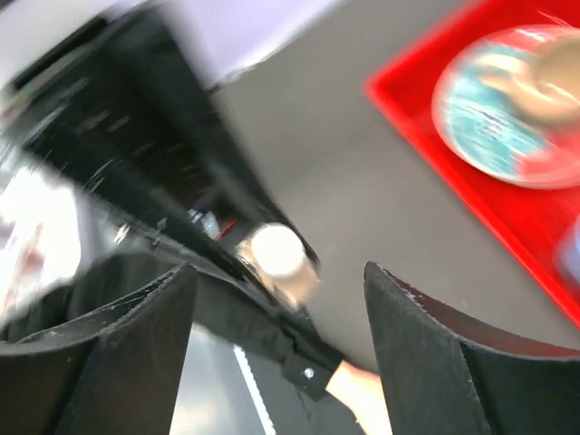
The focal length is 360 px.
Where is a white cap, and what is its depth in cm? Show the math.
Position in the image: (276, 246)
Edges: (260, 227), (295, 273)
Apparent size = sqrt((295 - 260)**2 + (273 - 227)**2) = 58 px
Real size ~ 2.4 cm
Distance = focal length * real size / apparent size = 360 * 2.4 / 58 = 14.9 cm
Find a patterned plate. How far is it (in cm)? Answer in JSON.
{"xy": [476, 121], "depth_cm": 48.4}
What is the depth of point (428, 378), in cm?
8.3
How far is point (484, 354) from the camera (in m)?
0.061
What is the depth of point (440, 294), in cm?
46.3
